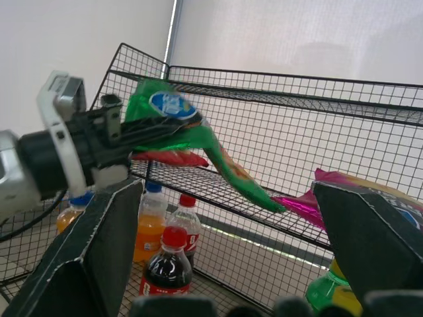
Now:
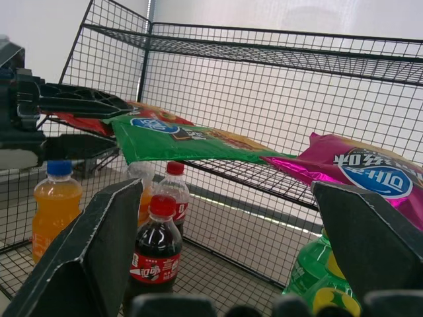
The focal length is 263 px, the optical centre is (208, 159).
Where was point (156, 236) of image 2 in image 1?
[168, 267]
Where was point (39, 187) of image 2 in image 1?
[62, 215]
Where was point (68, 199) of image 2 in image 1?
hidden
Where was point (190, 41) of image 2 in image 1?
[202, 90]
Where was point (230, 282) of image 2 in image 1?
out of view
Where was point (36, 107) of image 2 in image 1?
moved
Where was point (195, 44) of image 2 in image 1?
[207, 92]
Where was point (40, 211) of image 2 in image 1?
hidden
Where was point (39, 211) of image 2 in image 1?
hidden
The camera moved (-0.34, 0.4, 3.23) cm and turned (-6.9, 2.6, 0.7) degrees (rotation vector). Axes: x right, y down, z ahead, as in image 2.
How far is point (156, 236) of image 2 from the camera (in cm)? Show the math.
Same point in image 1: (168, 267)
Lens distortion: small
Without the rotation = (168, 267) rotated by (6.9, -2.6, -0.7) degrees = (159, 233)
Shift in x = 159 - 156 = 3 px, too small to triangulate
Estimated depth ≈ 29.2 cm
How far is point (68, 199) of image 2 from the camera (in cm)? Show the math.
Same point in image 1: hidden, so can't triangulate
Estimated depth ≈ 32.7 cm
